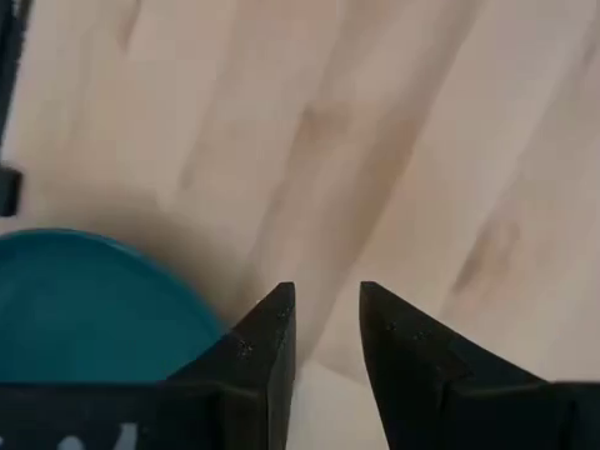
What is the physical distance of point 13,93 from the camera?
19.9 cm

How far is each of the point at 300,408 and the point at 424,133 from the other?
0.144 meters

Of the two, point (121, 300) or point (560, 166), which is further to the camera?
point (121, 300)

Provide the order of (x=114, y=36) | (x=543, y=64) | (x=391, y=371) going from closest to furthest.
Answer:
(x=391, y=371)
(x=543, y=64)
(x=114, y=36)

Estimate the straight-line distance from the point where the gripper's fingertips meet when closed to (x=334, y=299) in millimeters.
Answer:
81

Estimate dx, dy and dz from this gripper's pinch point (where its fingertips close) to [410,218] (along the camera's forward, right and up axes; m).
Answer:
(0.066, 0.039, 0.022)

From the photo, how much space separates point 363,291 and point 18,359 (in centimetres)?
21.6

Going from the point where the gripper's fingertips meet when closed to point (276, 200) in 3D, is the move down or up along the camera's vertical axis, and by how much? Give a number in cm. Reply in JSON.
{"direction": "up", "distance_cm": 3.0}

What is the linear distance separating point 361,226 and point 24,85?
0.179 m

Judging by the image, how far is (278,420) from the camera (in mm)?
72

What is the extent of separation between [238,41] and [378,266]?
0.383ft

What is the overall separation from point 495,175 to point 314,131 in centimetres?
7.7

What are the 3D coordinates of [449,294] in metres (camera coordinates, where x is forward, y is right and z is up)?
(0.179, 0.066, -0.031)

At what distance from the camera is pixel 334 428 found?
0.200 metres

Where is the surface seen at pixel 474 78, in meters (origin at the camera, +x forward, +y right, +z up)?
(0.162, 0.070, 0.058)

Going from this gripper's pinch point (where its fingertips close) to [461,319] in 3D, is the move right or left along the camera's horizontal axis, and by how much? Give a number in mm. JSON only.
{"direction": "right", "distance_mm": 63}

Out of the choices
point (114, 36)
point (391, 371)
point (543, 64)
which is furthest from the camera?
point (114, 36)

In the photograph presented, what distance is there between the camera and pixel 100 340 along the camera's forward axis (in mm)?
209

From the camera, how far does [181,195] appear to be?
0.193 metres

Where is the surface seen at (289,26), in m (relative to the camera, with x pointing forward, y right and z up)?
(0.171, -0.004, 0.084)

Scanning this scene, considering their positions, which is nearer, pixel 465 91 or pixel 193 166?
pixel 465 91

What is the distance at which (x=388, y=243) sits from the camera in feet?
0.589

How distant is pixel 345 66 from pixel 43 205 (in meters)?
0.167

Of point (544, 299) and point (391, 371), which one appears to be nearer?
point (391, 371)

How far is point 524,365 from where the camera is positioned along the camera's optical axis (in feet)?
0.585

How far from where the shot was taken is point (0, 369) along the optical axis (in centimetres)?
22.1

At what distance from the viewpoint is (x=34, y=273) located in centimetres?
19.9
